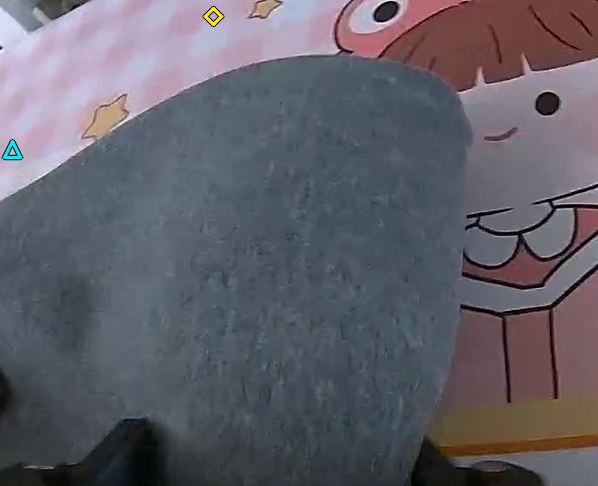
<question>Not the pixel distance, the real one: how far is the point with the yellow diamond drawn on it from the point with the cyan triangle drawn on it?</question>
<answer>About 6.5 in, straight-line.</answer>
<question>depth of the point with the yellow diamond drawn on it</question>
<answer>14.2 in or so.</answer>
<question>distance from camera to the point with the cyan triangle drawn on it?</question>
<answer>Around 16.1 in.</answer>
